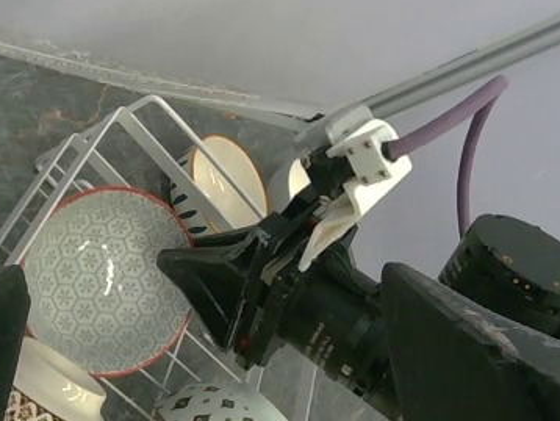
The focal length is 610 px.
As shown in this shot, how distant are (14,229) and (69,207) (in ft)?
0.335

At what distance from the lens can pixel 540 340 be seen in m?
0.100

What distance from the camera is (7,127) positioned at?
45.5 centimetres

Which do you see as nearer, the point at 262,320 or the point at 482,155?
the point at 262,320

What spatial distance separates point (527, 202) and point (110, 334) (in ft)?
1.983

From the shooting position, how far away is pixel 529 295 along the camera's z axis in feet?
0.870

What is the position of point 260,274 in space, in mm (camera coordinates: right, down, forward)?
(-11, 33, 320)

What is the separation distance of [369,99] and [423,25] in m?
0.219

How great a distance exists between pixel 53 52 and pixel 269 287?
31.2 centimetres

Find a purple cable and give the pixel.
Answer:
(468, 133)

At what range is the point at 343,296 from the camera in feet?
1.073

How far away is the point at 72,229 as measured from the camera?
0.359 metres

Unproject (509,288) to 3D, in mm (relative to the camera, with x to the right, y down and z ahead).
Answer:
(95, 33, 268)

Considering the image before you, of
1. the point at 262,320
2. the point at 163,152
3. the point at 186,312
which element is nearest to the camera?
the point at 262,320

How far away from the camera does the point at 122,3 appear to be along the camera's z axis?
0.462 m

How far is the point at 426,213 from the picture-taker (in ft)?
2.851

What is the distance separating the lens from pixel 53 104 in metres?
0.503

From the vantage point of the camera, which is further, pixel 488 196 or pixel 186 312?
pixel 488 196
